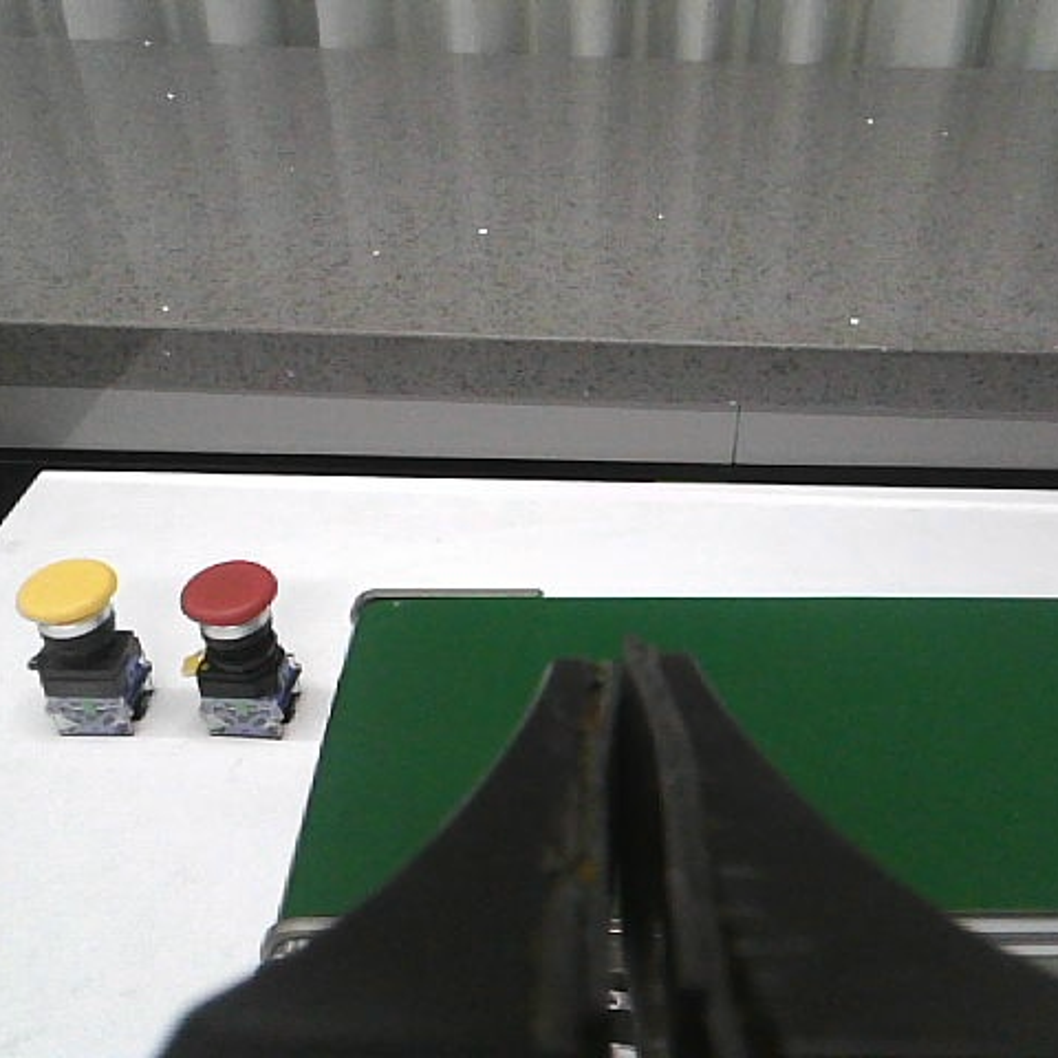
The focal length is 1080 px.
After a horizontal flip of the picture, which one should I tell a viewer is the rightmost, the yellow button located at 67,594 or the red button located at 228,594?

The yellow button.

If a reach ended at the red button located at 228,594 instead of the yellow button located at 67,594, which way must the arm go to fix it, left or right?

Left.

